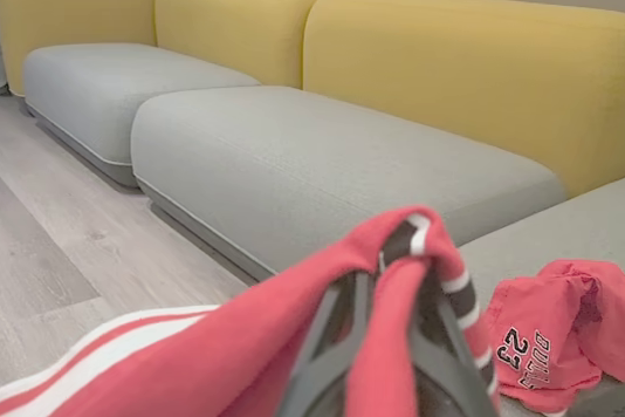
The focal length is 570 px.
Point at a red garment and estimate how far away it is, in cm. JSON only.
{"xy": [577, 327], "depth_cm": 52.7}
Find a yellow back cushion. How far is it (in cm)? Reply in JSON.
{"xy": [536, 77], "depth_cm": 134.5}
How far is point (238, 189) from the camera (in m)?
1.261
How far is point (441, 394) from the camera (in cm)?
7.6
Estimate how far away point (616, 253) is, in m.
0.807
